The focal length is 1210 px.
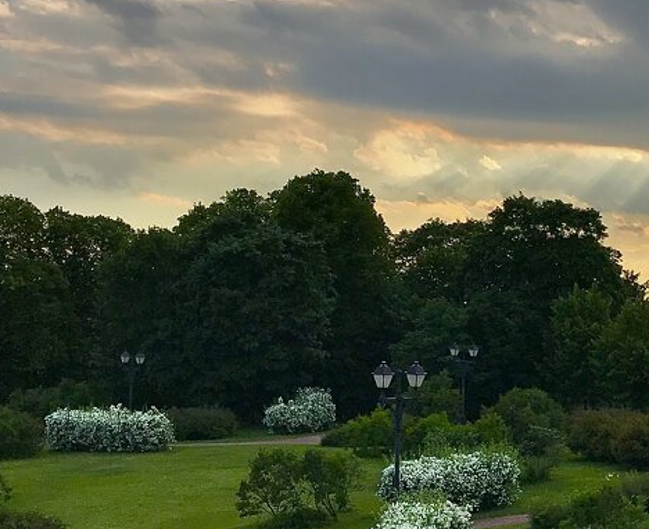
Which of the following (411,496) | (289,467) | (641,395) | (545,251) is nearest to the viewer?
(411,496)

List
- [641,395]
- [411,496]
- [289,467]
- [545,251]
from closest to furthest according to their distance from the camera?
[411,496]
[289,467]
[641,395]
[545,251]

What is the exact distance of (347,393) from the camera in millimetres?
69555

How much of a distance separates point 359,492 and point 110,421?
17254mm

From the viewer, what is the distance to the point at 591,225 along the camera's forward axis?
6794cm

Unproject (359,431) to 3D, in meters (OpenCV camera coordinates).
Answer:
(1.40, 6.58, 47.43)

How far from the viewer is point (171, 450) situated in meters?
51.4

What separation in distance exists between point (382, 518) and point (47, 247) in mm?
55259

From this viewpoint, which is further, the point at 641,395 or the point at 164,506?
the point at 641,395

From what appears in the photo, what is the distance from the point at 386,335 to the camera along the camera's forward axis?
70.2 metres

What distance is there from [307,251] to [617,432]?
87.9ft

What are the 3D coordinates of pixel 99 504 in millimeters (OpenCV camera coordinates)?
(-6890, 7400, 37629)

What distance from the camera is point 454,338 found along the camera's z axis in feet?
204

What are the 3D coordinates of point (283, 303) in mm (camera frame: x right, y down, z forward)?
(-2058, 2029, 61919)

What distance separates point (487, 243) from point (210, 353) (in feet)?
56.5

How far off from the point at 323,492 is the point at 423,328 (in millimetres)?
31324

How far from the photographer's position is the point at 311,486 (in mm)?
32718

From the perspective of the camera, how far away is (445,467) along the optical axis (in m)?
33.1

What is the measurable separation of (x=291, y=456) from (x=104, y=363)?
121 feet

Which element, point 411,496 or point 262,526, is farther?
point 262,526

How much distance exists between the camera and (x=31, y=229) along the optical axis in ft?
247

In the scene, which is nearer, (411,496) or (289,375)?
(411,496)

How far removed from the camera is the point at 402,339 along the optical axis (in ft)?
211
